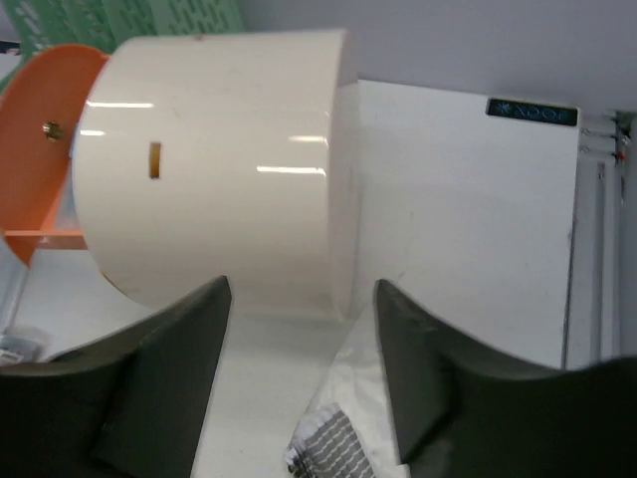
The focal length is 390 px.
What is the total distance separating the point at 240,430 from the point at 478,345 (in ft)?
1.16

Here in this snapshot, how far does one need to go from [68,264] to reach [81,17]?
1.056ft

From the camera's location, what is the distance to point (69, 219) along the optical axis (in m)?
0.29

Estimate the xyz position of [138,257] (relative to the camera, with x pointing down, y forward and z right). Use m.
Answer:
(0.008, 0.257, -0.119)

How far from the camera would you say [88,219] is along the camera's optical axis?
0.810 feet

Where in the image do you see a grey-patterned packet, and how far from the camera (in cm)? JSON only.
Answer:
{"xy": [333, 442], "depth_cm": 34.2}

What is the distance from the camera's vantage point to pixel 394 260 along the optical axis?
441 millimetres

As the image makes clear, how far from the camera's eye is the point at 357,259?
44.8 centimetres

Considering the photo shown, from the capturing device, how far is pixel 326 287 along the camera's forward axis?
25.7cm

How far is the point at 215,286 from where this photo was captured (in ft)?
0.43

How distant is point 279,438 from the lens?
373 mm

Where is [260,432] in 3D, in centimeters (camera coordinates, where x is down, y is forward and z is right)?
(18.3, 37.8, -5.7)

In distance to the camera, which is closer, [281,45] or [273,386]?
[281,45]

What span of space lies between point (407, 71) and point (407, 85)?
19 mm

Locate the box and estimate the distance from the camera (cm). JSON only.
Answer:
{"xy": [220, 149], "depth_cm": 22.6}

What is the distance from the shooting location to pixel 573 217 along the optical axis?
1.464 feet

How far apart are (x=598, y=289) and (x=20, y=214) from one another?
544mm

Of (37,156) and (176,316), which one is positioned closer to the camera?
(176,316)

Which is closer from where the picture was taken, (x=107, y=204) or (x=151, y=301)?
(x=107, y=204)
